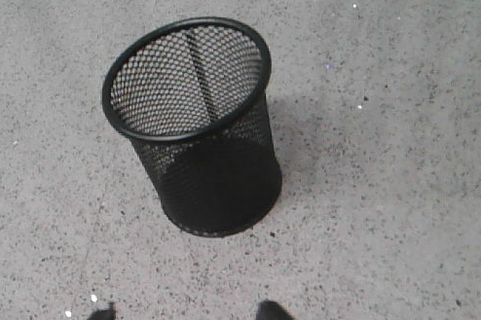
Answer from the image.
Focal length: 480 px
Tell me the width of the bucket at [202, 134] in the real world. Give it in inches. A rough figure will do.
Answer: 3 inches
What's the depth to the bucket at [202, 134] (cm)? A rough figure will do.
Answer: 22 centimeters
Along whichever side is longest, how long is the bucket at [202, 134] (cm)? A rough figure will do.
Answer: 13 centimeters
